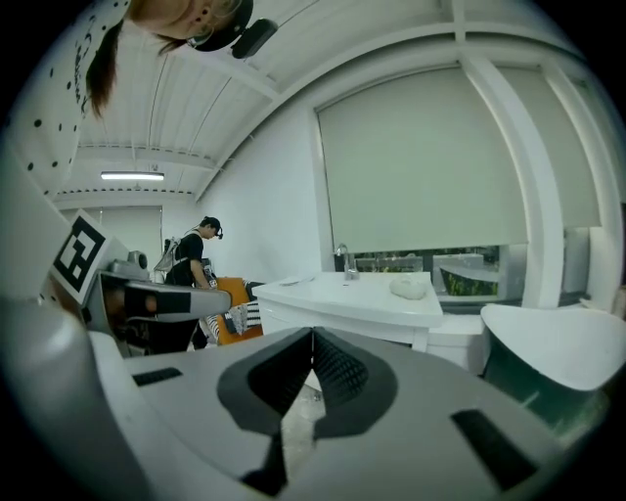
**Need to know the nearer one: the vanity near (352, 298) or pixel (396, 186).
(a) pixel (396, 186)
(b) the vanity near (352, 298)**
(b) the vanity near (352, 298)

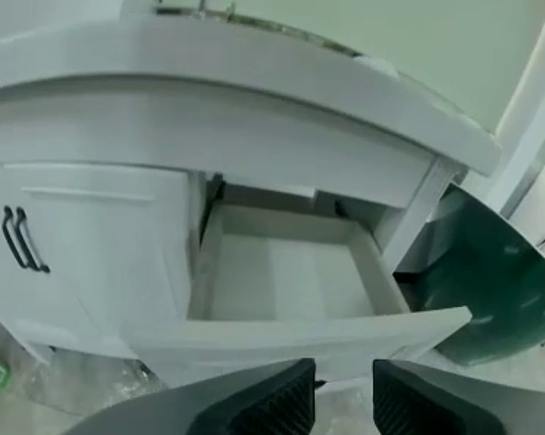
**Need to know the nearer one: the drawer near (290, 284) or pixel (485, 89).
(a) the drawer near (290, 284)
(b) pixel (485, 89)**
(a) the drawer near (290, 284)

